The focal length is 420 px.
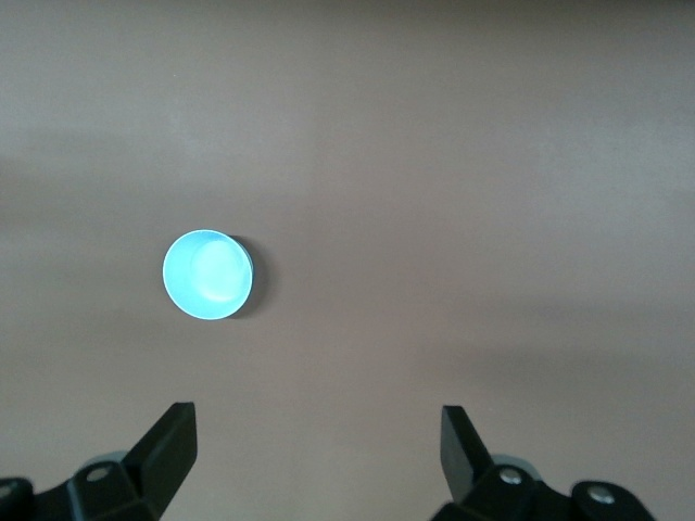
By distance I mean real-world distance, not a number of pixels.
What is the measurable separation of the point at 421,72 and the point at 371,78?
0.064 meters

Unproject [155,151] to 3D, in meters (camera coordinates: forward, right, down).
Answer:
(0.570, -0.265, -0.151)

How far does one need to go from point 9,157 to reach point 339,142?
467mm

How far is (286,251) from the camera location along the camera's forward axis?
576 mm

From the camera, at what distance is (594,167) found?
531mm

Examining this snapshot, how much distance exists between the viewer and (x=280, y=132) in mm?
554

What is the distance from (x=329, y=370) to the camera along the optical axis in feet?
1.954

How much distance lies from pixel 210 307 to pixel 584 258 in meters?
0.502

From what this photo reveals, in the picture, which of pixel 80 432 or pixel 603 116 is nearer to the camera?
pixel 603 116

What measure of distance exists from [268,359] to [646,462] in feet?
1.785

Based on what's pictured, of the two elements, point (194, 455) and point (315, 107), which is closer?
point (194, 455)

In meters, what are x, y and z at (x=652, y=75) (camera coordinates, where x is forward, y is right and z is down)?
(0.512, 0.371, -0.230)

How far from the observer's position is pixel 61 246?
23.60 inches

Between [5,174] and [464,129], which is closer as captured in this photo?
[464,129]

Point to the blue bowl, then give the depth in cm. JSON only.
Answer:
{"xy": [207, 274], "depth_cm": 58.1}

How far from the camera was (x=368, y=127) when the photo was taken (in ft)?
1.789

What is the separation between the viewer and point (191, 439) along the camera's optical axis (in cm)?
14.7

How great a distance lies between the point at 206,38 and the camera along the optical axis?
0.544 metres
